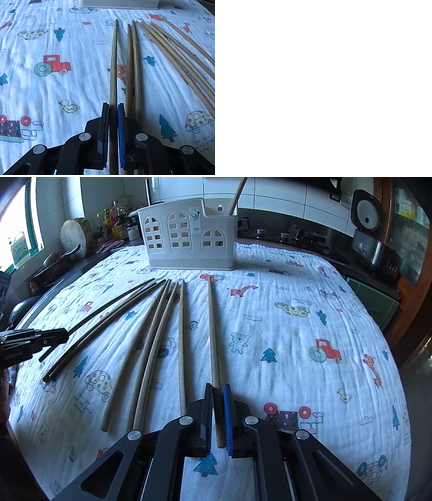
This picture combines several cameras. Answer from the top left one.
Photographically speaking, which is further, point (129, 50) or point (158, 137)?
point (129, 50)

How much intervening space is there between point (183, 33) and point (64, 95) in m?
0.243

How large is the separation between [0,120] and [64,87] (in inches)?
3.30

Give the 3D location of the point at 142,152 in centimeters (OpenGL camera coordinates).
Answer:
(1.7, -3.3, -7.0)

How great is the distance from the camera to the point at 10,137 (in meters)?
0.119

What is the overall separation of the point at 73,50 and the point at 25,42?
7.9cm

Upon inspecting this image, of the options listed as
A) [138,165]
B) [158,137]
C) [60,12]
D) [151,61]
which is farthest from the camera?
[60,12]

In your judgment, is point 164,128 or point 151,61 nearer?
point 164,128

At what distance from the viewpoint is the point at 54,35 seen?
20.4 cm

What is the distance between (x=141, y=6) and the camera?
11.34 inches

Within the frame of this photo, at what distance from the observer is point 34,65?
0.170m

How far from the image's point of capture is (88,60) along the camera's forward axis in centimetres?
18.5

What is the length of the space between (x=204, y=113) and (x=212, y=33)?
256 millimetres

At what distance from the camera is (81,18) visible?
0.241 meters

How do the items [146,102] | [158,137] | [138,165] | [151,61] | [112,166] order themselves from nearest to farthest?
[138,165]
[112,166]
[158,137]
[146,102]
[151,61]

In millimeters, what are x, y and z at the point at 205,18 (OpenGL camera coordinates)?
(304, 206, -351)

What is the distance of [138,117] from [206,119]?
0.304ft

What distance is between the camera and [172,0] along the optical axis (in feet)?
1.232

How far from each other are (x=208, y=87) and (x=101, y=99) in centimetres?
15.5

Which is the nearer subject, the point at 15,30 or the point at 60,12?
the point at 15,30

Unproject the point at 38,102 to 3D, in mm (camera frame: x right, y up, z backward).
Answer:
(-72, -17, -145)

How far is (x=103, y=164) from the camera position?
66 millimetres

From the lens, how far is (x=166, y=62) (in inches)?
7.93
